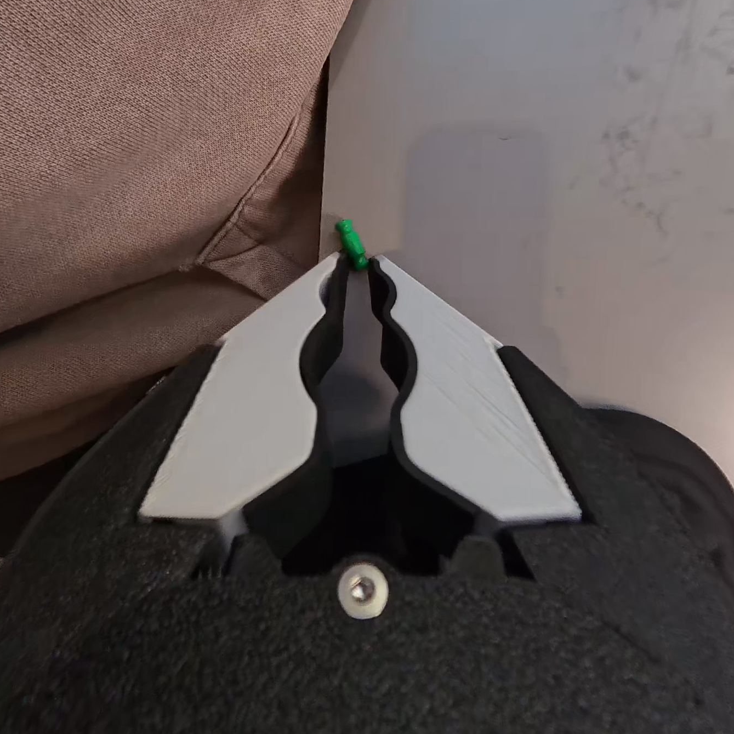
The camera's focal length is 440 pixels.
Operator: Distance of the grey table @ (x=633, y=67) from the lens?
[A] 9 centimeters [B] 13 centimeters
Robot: B
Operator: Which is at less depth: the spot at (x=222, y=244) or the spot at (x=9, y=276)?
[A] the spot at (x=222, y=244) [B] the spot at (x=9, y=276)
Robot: B
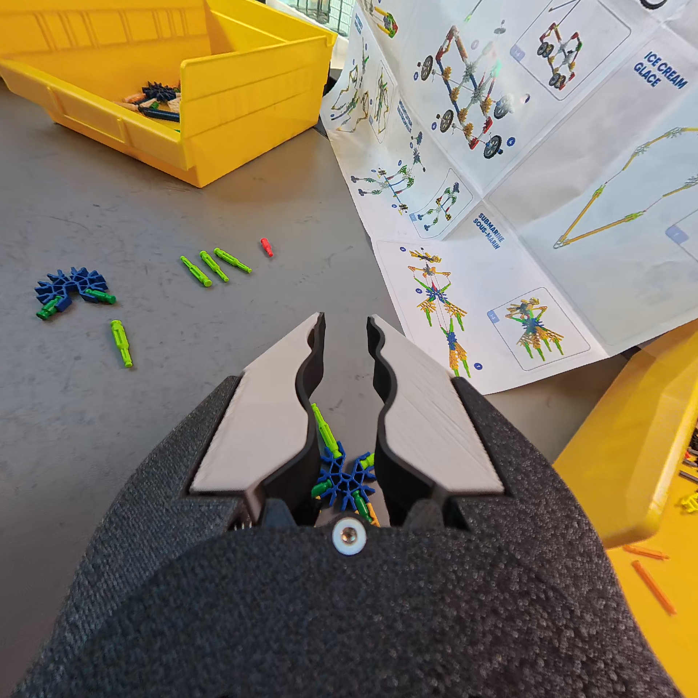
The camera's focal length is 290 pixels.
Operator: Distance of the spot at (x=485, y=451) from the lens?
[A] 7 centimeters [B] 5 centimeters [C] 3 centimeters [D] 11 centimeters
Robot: A
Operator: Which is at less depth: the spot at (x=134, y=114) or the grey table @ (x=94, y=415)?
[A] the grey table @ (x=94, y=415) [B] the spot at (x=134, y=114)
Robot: A
